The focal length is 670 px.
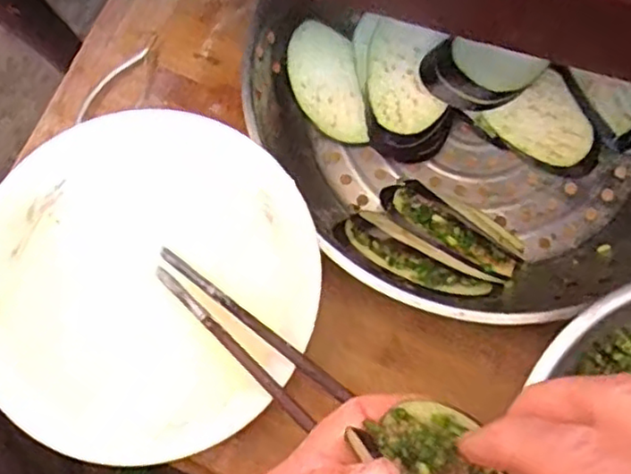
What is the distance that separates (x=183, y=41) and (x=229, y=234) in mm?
165

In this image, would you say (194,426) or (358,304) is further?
(358,304)

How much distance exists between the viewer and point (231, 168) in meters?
0.392

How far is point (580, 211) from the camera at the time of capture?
44.4cm

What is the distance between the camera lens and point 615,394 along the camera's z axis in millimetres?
193

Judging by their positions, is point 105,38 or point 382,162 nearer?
point 382,162

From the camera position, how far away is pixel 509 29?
0.320m

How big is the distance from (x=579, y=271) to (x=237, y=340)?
217 millimetres

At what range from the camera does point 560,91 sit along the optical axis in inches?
17.44

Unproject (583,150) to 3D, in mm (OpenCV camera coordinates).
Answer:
(176, -57, 441)

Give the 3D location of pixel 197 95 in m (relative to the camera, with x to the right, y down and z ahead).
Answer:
(-0.082, -0.098, 0.467)

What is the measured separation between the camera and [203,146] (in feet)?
1.281

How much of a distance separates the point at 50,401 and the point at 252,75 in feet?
0.733

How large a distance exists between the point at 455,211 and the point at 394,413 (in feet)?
0.587

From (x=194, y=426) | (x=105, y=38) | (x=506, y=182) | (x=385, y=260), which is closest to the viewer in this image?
(x=194, y=426)

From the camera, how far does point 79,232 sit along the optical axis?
398 millimetres

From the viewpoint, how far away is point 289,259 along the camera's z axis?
37.6cm

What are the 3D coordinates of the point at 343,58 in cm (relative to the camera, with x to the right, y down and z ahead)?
(1.9, -12.1, 45.6)

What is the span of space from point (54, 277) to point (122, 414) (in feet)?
0.295

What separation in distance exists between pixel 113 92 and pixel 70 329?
182 mm

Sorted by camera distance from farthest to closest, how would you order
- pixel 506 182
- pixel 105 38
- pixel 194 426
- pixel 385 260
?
pixel 105 38, pixel 506 182, pixel 385 260, pixel 194 426

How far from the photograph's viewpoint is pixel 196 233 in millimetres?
401
